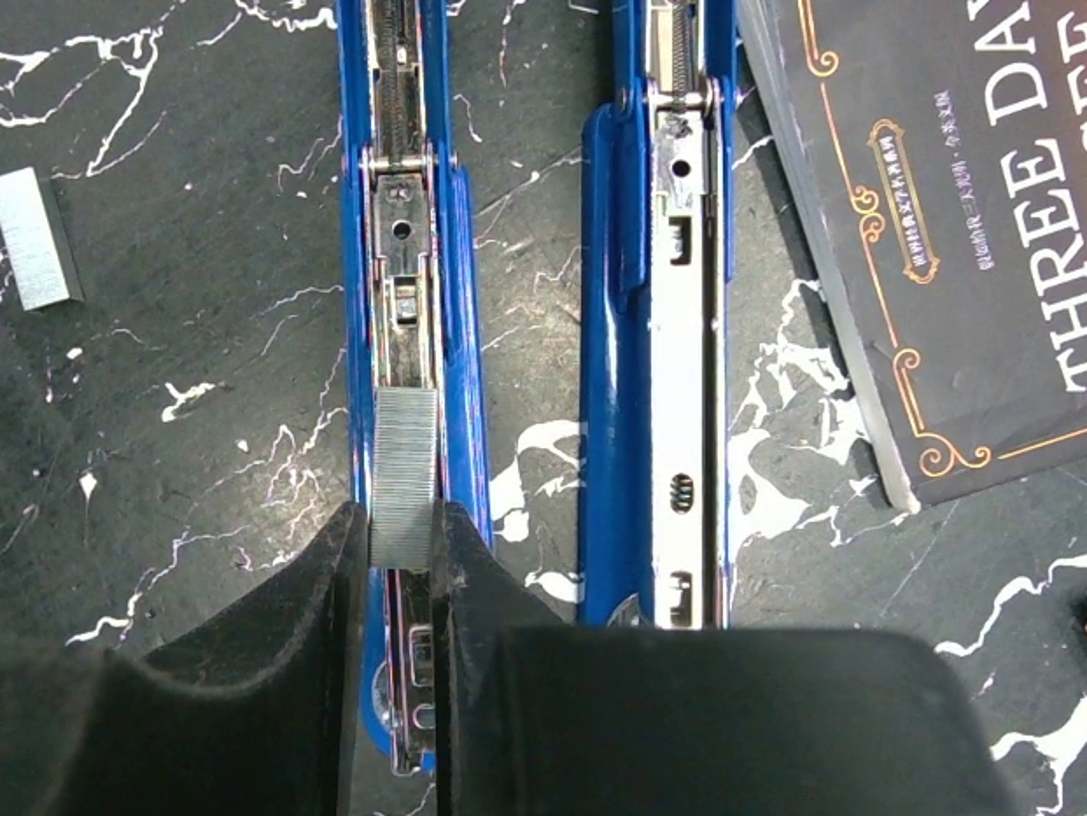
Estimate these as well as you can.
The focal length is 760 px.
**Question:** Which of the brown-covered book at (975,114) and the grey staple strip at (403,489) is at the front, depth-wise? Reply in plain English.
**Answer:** The grey staple strip, by the look of it.

